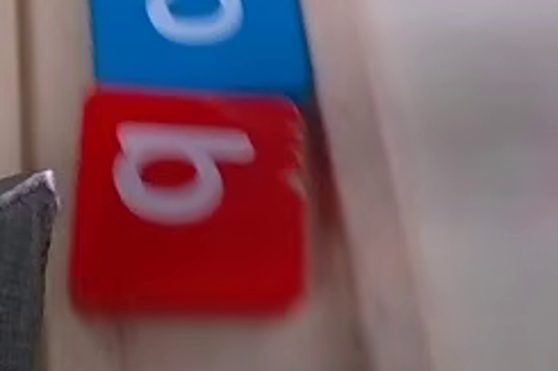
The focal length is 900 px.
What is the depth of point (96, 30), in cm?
13.5
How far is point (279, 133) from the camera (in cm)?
12.6
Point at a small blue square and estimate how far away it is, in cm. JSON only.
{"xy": [197, 3], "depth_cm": 13.8}
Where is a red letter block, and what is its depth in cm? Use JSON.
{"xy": [190, 192], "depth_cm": 12.1}
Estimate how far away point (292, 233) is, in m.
0.120
